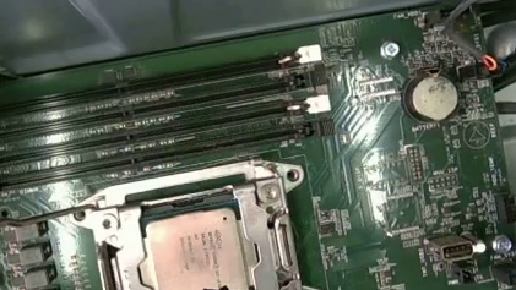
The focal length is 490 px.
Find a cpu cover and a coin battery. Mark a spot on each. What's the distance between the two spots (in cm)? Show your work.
Cpu cover: at (282, 244), depth ≈ 20.8 cm
Coin battery: at (428, 93), depth ≈ 21.1 cm
Offset across the image ≈ 9.1 cm
Depth offset = 21.1 - 20.8 = 0.3 cm
Total distance = √(offset across the image² + depth offset²) = √(9.1² + 0.3²) = 9.1 cm
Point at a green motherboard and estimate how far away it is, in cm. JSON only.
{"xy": [389, 190], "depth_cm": 21.7}
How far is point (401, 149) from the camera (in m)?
0.217
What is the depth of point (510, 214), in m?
0.213
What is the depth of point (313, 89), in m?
0.206
